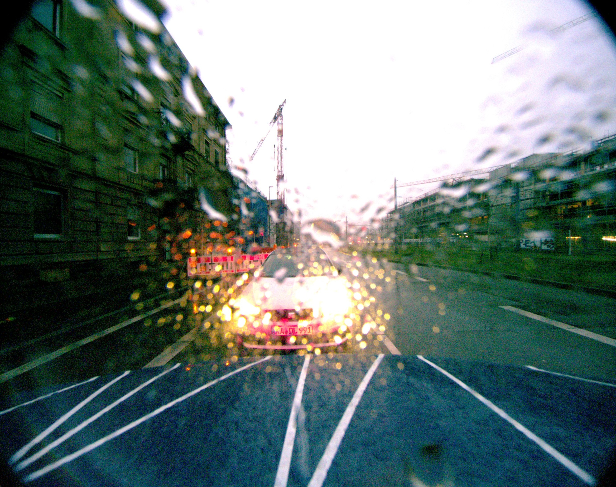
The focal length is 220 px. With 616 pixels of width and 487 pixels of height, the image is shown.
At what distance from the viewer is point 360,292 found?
23.3 feet

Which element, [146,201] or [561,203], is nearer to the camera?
[146,201]

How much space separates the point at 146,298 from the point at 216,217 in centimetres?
1560

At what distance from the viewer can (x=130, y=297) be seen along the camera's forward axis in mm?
7104

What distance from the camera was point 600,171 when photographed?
114ft

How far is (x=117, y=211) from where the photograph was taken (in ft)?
34.4

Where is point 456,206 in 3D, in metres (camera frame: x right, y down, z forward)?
(45.44, -12.07, 66.83)

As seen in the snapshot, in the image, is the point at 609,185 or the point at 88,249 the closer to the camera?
the point at 88,249

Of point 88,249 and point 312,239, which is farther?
point 312,239

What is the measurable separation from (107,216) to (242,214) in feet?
48.2

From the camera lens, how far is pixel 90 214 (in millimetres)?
9301

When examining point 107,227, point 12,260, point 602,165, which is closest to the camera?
point 12,260

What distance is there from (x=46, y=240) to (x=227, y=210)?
16.6 m

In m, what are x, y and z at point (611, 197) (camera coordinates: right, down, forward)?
(47.59, -7.67, 34.06)

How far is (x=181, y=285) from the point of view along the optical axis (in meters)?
9.91

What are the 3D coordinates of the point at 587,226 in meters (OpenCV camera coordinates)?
(47.53, -3.28, 36.91)

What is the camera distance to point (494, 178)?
179 ft

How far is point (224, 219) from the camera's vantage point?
23495 millimetres

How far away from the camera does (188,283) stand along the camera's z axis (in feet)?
31.7

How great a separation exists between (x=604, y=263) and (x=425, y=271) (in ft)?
49.5

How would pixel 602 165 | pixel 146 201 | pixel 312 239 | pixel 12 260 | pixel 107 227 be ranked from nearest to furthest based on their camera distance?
pixel 12 260
pixel 107 227
pixel 146 201
pixel 312 239
pixel 602 165

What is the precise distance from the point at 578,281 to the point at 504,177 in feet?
197

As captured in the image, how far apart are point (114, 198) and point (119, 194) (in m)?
0.37
